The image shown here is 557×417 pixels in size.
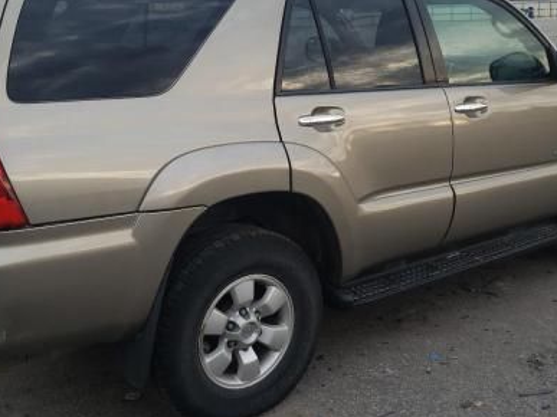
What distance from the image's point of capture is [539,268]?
4904mm

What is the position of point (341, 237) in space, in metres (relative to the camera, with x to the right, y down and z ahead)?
(0.28, 0.13, 3.29)

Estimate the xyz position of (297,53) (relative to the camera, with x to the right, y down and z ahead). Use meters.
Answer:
(0.08, -0.66, 3.17)

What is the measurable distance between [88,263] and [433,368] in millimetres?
1804

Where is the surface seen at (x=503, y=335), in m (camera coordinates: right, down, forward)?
(1.16, 0.66, 3.91)

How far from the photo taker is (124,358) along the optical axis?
290cm

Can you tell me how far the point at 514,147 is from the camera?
13.1ft

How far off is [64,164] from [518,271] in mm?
3328

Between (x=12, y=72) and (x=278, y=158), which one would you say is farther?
(x=278, y=158)

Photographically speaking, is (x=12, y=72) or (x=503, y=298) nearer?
(x=12, y=72)

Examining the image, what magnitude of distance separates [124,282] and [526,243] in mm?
2447

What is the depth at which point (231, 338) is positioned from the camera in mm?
3018

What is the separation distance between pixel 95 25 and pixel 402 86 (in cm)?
151

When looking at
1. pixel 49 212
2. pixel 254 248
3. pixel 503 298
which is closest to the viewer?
pixel 49 212

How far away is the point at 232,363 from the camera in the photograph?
3.08 m

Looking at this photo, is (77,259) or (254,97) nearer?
(77,259)

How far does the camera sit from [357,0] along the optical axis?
137 inches

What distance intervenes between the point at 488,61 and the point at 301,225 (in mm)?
1455

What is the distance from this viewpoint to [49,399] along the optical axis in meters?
3.37

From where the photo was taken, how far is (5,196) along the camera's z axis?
2.41m

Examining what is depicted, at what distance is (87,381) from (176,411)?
66 centimetres

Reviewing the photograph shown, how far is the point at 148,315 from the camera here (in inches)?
109

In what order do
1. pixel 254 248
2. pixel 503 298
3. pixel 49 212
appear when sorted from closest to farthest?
pixel 49 212, pixel 254 248, pixel 503 298
